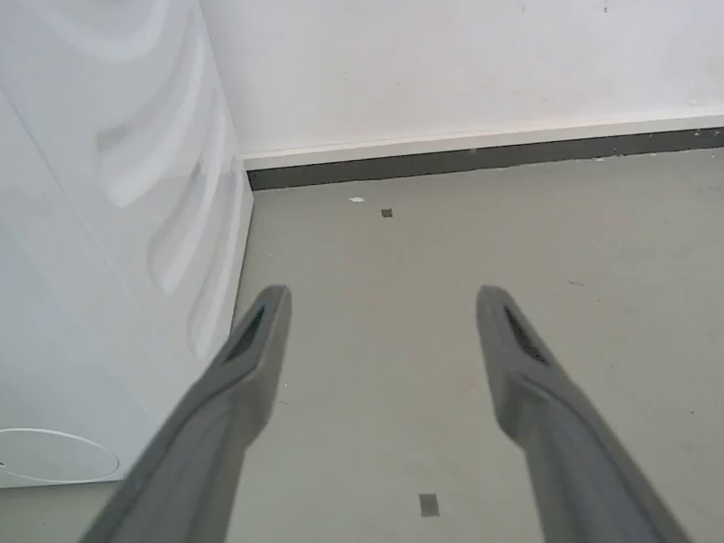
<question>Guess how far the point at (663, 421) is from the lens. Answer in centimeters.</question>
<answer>48cm or so.</answer>
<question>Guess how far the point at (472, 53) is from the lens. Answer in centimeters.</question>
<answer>68cm or so.</answer>
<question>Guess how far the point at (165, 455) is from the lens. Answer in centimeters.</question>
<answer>7cm or so.</answer>
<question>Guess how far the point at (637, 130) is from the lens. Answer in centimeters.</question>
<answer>77cm or so.</answer>
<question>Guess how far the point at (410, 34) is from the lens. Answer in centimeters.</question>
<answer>66cm or so.</answer>
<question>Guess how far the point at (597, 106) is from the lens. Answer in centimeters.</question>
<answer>75cm or so.</answer>
